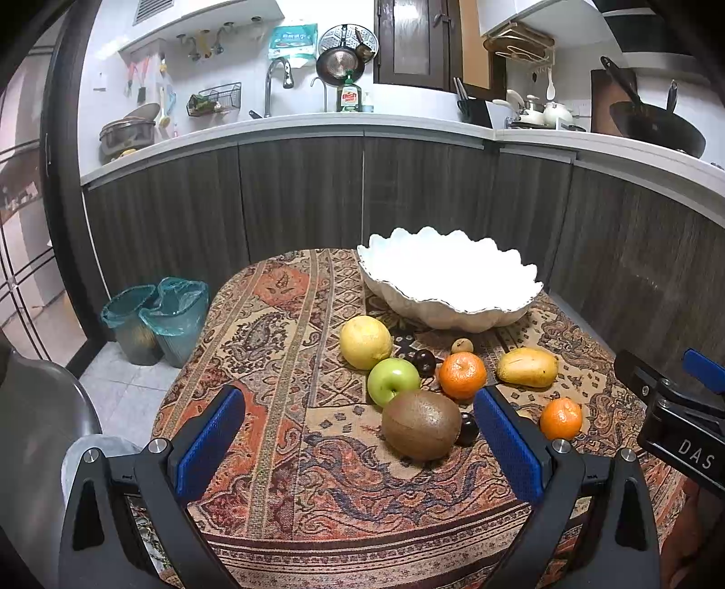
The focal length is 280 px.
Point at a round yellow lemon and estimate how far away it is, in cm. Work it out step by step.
Location: (366, 342)
Endpoints: (343, 355), (385, 327)
Size in pixels = √((385 - 343)² + (355 - 327)²) = 50 px
Real size ≈ 5.1 cm
Depth = focal length · real size / size in pixels = 280 · 5.1 / 50 = 28.6 cm
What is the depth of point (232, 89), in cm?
97.1
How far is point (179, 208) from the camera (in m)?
0.799
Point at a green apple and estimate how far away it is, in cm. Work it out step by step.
Location: (391, 377)
Endpoints: (368, 391), (414, 367)
Size in pixels = √((414 - 368)² + (391 - 367)²) = 52 px
Real size ≈ 4.7 cm
Depth = focal length · real size / size in pixels = 280 · 4.7 / 52 = 25.3 cm
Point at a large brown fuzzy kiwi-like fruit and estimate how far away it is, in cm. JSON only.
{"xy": [421, 422], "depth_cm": 18.3}
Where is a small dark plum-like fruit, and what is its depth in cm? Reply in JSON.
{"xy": [469, 430], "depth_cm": 20.3}
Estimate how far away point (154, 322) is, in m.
0.776
